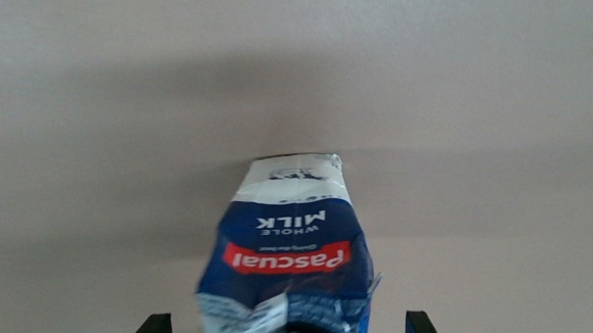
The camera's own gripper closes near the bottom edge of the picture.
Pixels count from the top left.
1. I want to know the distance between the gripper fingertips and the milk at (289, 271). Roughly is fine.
Estimated at 0.02 metres.
